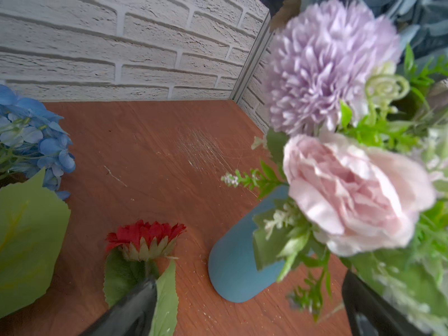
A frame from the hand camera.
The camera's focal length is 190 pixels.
* **red daisy position in the image:** (145,235)
